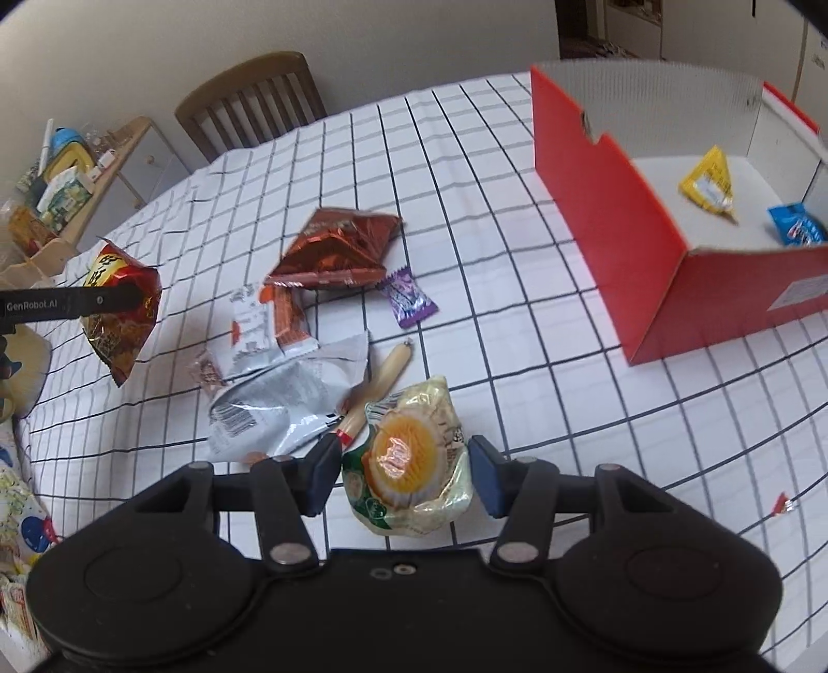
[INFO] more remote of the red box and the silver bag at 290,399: the silver bag
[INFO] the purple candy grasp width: 2.4cm
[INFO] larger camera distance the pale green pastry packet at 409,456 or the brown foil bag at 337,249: the brown foil bag
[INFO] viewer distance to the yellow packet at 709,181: 22.3cm
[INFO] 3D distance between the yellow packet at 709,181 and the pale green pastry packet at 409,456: 32.2cm
